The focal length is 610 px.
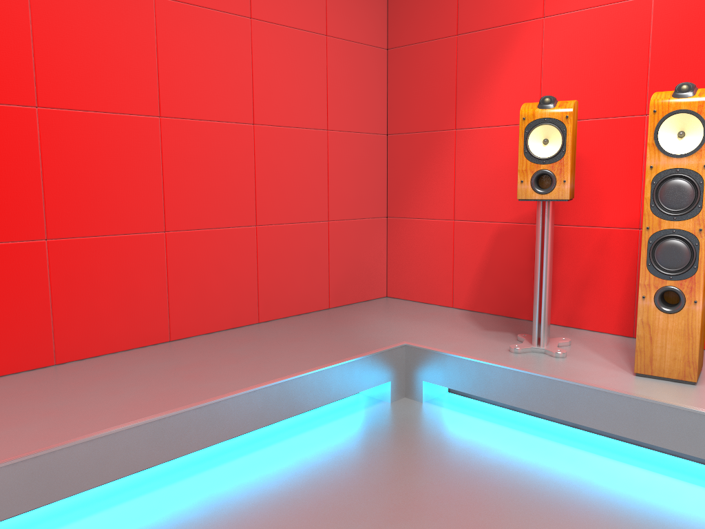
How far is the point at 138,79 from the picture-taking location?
2565mm

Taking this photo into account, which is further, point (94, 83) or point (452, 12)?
point (452, 12)

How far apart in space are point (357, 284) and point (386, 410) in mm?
1151

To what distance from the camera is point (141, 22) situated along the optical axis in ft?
8.37

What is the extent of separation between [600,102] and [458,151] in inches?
31.5

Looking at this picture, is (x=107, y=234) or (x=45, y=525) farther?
(x=107, y=234)

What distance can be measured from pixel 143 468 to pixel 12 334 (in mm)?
860

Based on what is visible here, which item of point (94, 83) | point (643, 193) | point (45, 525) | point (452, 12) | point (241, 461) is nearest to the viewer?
point (45, 525)

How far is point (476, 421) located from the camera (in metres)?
2.48

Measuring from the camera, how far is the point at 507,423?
96.6 inches

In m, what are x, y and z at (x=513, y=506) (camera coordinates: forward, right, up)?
(1.83, 0.48, -0.72)

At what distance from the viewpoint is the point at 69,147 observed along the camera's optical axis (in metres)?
2.39

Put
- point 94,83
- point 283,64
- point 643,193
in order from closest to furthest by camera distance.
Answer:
point 94,83
point 643,193
point 283,64

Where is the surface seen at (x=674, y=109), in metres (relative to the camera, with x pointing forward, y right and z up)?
(2.09, 1.10, 0.53)

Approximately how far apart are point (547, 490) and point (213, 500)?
41.1 inches

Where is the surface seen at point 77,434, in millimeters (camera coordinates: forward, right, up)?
(1753, -790, -489)

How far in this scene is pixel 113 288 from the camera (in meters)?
2.57

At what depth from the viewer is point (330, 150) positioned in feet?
11.1

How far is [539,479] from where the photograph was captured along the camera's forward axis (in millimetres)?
1993

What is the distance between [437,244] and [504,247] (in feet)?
1.42

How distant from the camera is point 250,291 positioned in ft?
10.1

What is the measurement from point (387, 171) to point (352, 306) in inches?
34.2

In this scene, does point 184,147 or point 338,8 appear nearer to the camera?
point 184,147
